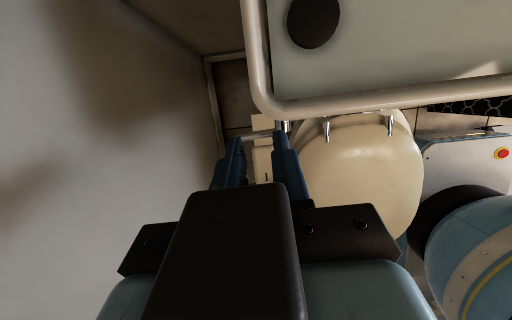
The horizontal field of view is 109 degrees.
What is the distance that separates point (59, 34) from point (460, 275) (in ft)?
3.109

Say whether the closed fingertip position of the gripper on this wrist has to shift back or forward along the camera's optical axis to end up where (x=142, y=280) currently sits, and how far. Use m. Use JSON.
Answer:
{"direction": "back", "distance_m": 0.097}

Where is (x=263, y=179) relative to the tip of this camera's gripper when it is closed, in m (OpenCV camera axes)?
(0.020, 0.069, 0.393)

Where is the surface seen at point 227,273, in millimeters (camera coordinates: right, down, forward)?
(-6, 23, 38)

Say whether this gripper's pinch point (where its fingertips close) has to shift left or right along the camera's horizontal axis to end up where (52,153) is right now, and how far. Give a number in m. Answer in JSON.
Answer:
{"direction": "left", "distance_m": 0.231}

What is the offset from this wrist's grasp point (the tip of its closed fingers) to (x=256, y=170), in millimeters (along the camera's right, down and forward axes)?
(-1, 42, 387)

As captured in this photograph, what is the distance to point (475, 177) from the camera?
0.703m

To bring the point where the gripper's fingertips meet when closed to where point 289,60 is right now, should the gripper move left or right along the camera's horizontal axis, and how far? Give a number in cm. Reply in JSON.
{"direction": "right", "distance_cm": 4.3}

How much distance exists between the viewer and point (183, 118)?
1.755 ft

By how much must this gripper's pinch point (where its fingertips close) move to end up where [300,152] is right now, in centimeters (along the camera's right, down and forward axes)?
(11.6, -0.9, 33.6)

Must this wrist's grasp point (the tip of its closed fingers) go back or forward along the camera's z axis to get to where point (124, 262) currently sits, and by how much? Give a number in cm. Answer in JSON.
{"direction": "back", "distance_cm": 9.0}

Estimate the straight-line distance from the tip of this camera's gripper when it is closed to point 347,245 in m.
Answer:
0.109

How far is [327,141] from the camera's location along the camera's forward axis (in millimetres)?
468

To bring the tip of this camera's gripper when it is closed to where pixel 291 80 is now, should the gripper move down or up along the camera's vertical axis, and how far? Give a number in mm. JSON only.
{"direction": "up", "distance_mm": 101}

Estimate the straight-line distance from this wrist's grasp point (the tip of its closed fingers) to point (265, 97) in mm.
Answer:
82

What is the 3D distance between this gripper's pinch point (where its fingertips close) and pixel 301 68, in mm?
161

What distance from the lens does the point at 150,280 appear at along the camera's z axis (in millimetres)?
61

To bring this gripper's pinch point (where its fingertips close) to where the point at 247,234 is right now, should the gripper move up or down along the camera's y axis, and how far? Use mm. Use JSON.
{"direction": "down", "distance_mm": 28}

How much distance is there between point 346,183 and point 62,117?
1.844ft

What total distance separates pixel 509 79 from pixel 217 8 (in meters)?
0.474
